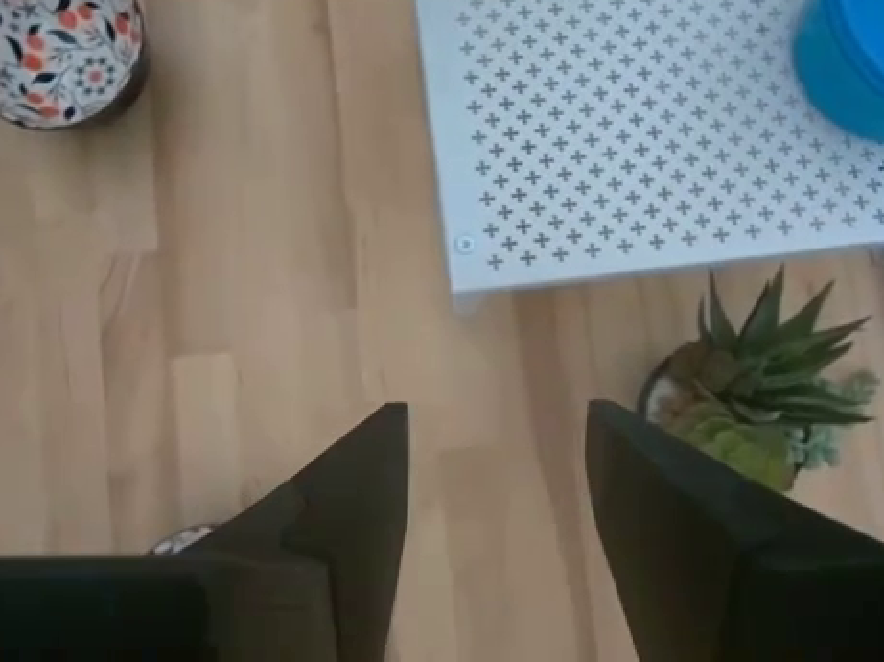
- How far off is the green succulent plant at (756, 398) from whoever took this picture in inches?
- The camera is 13.5 in from the green succulent plant at (756, 398).
